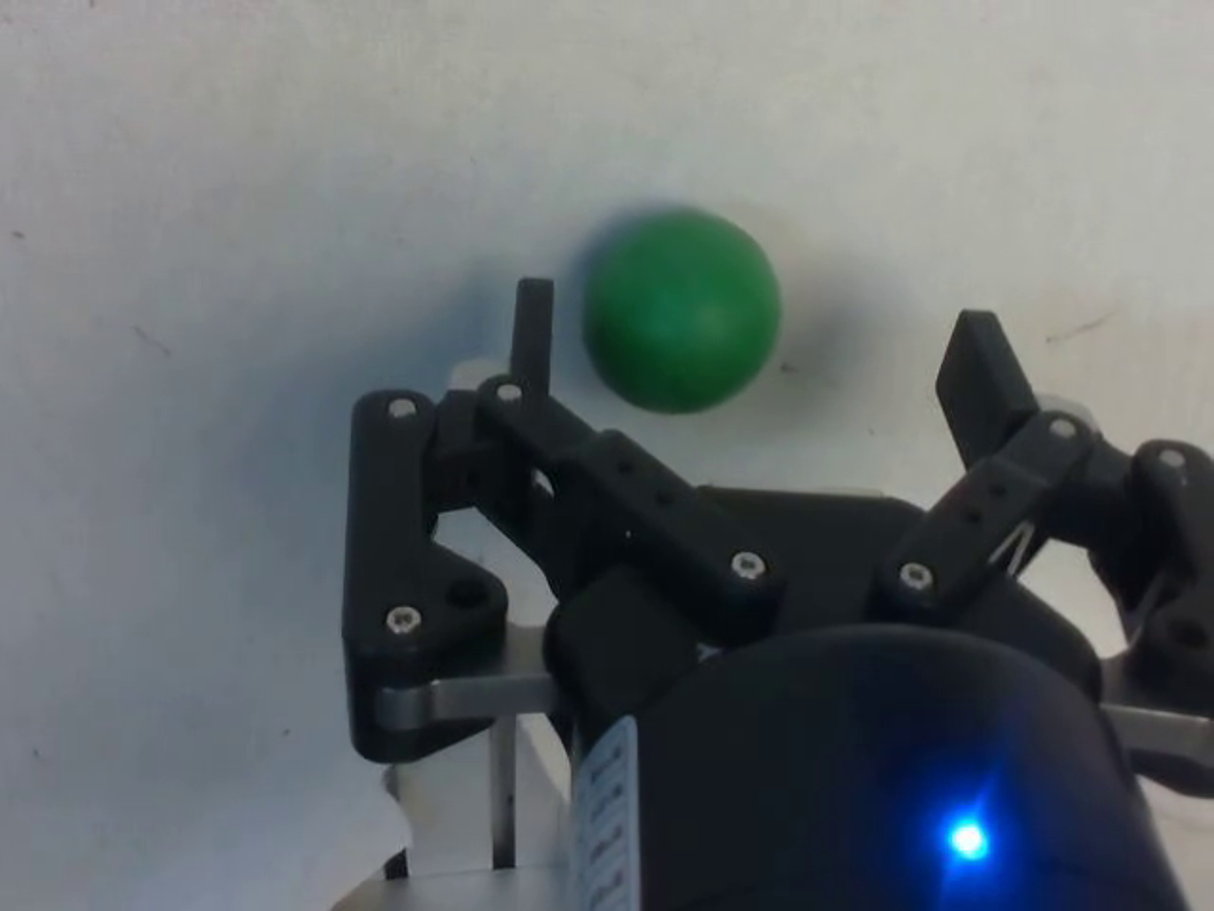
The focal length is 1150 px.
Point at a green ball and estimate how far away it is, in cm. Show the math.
Position in the image: (680, 327)
Edge pixels: (681, 211), (681, 412)
Span in the image = 412 - 211 = 201 px
Real span ≈ 4.2 cm
Depth = focal length * real span / span in the image = 1150 * 4.2 / 201 = 24.0 cm
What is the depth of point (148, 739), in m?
0.358
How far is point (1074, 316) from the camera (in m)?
0.290
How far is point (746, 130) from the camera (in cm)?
24.7
